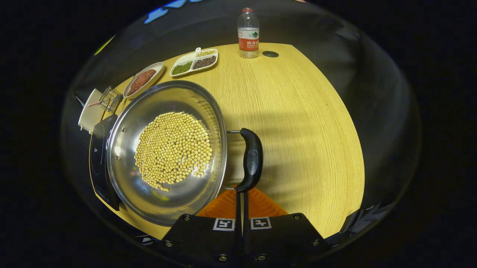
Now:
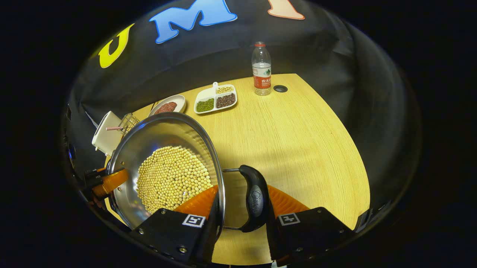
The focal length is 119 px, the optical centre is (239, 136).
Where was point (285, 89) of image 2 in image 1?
[276, 55]
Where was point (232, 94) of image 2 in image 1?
[213, 57]
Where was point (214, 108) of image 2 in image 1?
[190, 69]
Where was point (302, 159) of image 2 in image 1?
[286, 129]
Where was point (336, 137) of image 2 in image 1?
[332, 110]
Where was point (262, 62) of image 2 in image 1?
[249, 26]
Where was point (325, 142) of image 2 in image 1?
[318, 113]
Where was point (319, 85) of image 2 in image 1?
[316, 60]
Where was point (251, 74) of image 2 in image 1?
[239, 40]
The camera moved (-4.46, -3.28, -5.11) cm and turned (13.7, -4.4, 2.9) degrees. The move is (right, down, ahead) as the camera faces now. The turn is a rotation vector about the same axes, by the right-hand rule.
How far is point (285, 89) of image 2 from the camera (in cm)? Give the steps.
In image 1: (276, 55)
Lens distortion: too large to triangulate
Depth by eye ≈ 40.8 cm
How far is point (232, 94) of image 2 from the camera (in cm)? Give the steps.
In image 1: (213, 57)
Lens distortion: too large to triangulate
Depth by eye ≈ 41.4 cm
